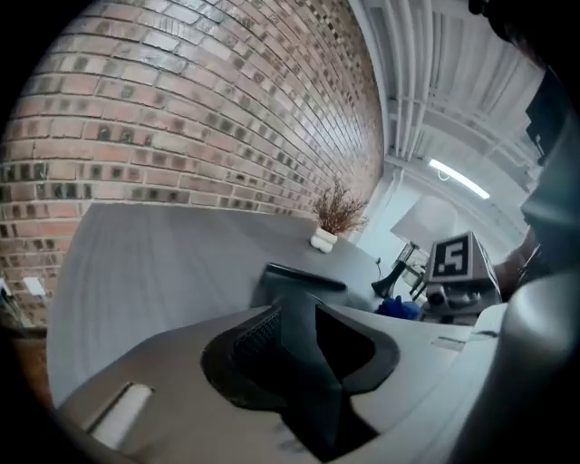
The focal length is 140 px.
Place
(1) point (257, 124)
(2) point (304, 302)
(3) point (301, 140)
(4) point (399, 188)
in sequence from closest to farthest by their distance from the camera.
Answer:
(2) point (304, 302) → (1) point (257, 124) → (3) point (301, 140) → (4) point (399, 188)

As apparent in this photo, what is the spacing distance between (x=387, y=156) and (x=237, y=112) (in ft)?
10.502

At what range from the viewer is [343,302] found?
266 mm

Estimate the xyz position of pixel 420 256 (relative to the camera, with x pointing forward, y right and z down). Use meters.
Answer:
(2.115, 2.484, 0.438)

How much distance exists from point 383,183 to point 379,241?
57.20 inches

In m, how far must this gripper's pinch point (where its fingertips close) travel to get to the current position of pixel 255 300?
0.127

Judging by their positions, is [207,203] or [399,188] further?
[399,188]

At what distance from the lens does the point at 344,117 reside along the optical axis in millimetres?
836

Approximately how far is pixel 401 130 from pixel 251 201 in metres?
2.678

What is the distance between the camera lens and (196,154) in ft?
1.262

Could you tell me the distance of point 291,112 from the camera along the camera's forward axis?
548 millimetres

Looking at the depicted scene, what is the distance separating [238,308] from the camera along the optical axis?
0.175 meters

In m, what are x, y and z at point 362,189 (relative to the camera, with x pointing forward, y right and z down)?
(2.168, 1.178, -0.764)

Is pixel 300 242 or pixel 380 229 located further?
pixel 380 229

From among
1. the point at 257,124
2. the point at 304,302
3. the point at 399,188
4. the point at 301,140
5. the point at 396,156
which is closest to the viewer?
the point at 304,302

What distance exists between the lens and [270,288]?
0.232 metres

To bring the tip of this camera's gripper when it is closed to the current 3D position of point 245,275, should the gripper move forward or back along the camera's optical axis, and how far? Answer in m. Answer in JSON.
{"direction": "forward", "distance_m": 0.134}

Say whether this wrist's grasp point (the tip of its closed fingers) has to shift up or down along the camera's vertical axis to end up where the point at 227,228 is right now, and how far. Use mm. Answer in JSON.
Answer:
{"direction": "up", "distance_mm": 68}

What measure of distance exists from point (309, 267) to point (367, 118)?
5.424ft

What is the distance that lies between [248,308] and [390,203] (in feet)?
12.301

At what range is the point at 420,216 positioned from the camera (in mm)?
311

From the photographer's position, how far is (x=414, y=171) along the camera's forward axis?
7.228ft

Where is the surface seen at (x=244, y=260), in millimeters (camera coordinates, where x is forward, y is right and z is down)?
(279, -106, 57)

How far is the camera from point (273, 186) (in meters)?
0.746

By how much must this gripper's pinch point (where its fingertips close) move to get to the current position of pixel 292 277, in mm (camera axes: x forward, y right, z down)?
(182, -12, 43)

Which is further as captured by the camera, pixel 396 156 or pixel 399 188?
pixel 399 188

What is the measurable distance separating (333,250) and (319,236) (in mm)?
152
